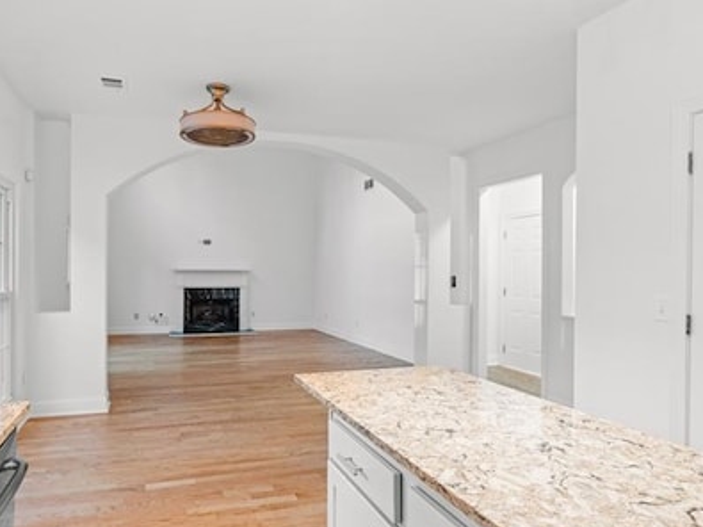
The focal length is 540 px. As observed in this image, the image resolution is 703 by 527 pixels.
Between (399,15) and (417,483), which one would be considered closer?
(417,483)

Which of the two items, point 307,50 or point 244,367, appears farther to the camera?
point 244,367

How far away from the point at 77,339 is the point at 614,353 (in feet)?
13.1

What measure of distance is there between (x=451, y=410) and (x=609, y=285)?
4.93 ft

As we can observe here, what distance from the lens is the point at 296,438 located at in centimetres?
400

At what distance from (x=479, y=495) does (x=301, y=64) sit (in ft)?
9.83

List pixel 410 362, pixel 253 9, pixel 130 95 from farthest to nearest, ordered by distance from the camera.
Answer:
pixel 410 362
pixel 130 95
pixel 253 9

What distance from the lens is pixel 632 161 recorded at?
8.58 ft

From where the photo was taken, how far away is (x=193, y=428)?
4206 mm

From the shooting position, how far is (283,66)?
344 cm

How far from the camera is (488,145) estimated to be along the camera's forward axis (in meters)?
5.66

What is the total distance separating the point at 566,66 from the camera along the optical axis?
3.53 m

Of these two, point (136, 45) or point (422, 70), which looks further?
point (422, 70)

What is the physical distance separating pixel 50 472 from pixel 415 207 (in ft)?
14.0

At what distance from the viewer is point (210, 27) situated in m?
2.84

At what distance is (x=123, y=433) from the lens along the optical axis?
3981mm

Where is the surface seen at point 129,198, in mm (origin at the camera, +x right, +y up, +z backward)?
(-4261, 1235, -9962)

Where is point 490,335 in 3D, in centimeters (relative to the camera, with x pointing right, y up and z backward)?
(186, -99, -741)

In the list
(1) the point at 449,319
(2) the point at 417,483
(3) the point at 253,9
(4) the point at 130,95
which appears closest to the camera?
(2) the point at 417,483

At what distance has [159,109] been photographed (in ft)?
14.0

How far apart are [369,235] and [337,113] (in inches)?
176

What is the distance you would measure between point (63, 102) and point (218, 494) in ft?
10.3

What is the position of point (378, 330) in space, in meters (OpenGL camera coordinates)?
(0.40, -1.06, -8.46)
